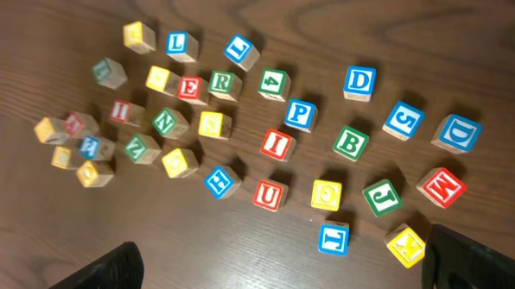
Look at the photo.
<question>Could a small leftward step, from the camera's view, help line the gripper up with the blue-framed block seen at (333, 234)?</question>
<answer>no</answer>
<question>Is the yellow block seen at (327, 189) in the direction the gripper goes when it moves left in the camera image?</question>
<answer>no</answer>
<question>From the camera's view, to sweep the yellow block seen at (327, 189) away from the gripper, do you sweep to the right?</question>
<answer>yes</answer>
